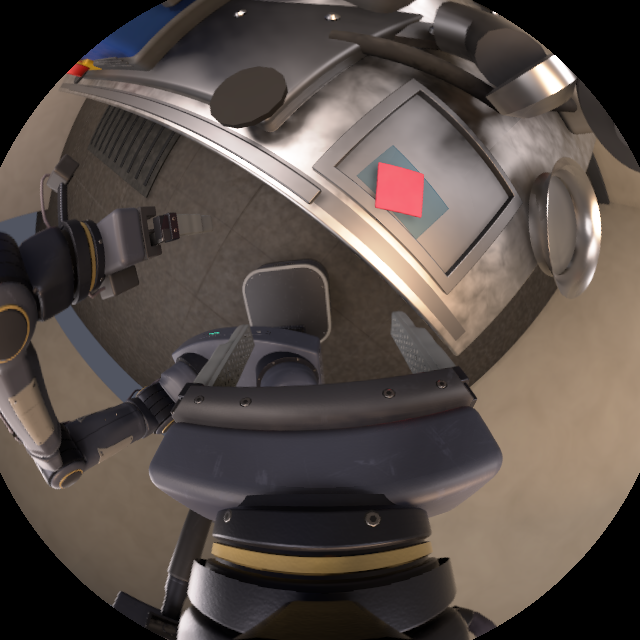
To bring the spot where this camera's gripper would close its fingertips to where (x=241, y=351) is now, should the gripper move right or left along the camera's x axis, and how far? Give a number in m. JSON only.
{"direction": "left", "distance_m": 0.055}

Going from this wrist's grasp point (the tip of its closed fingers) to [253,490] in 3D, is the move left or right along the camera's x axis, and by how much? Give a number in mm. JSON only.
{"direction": "left", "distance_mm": 17}

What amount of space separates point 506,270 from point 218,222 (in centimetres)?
149.9

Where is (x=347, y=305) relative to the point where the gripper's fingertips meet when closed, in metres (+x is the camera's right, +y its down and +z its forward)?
(0.180, -0.103, 1.230)

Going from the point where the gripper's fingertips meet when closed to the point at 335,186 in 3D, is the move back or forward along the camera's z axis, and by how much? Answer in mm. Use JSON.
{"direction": "forward", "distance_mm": 202}

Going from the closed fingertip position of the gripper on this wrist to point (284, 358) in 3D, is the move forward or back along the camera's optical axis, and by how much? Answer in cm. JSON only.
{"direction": "forward", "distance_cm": 31.7}

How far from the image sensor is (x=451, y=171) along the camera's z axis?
0.324 metres

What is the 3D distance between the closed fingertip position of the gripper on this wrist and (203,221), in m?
0.178

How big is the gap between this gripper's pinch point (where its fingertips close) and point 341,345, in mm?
1381

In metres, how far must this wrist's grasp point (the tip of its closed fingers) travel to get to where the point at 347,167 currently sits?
0.366

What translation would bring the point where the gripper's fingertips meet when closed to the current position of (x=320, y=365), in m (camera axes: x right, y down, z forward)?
(0.001, 0.109, 0.376)

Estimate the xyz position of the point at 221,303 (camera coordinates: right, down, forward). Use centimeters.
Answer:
(-71.7, -12.0, 144.0)

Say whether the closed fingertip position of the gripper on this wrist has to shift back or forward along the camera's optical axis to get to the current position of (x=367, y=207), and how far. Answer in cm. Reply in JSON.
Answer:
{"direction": "forward", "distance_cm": 20.2}

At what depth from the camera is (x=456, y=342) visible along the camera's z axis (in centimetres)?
51.5

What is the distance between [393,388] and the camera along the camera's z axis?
2.73 inches

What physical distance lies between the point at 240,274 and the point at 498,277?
1379 millimetres

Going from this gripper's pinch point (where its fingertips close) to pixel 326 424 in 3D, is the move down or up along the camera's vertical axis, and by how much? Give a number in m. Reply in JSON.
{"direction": "down", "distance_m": 0.024}

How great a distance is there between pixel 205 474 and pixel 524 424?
197.3cm

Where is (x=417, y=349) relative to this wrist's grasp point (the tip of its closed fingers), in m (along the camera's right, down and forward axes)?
(0.054, 0.009, -0.052)

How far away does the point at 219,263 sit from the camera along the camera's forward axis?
1.315 m
